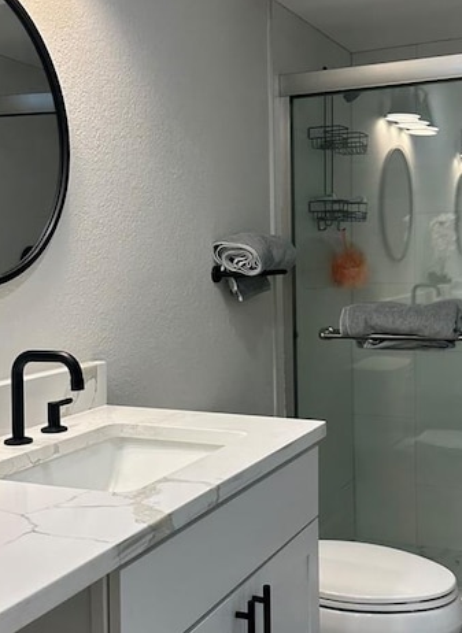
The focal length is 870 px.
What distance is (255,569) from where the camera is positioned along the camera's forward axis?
150 cm

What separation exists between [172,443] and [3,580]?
2.64ft

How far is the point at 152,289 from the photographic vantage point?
2.29 meters

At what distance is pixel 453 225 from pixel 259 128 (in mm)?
737

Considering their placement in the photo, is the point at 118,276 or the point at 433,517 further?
the point at 433,517

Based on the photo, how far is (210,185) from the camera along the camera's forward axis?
102 inches

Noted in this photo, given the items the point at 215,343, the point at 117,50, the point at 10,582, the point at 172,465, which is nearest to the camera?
the point at 10,582

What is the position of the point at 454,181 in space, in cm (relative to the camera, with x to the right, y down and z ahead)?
(76, -46, 294)

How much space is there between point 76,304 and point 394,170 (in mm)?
1436

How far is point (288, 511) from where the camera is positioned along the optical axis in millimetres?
1648

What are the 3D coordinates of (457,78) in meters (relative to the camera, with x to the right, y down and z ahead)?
(0.73, -0.77, 2.79)

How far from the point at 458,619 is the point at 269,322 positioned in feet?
3.99

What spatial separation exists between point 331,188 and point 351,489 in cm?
109

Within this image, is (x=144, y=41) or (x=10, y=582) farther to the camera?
(x=144, y=41)

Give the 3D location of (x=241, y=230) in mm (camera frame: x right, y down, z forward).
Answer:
(36, -274, 2780)

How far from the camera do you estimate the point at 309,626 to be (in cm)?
176

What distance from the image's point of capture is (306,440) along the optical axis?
66.7 inches

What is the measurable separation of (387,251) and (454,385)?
0.53m

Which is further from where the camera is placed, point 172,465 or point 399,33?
point 399,33

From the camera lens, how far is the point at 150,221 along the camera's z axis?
89.6 inches

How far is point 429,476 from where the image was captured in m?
3.10

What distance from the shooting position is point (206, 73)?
2.56 metres

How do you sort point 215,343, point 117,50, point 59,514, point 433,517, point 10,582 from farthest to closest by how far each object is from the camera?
1. point 433,517
2. point 215,343
3. point 117,50
4. point 59,514
5. point 10,582
